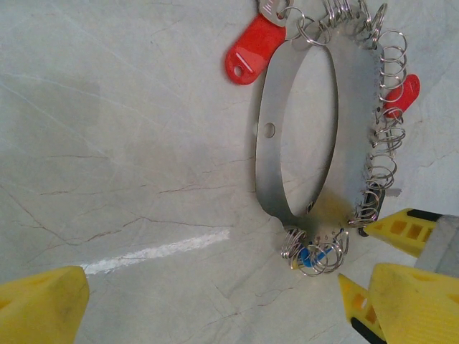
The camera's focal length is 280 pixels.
pointing at the red key at [247, 59]: required horizontal and vertical move
right: 0.012 meters; up: 0.061 meters
In the approach direction, what's the distance between the fingertips and the red key at [247, 59]?
0.102 meters
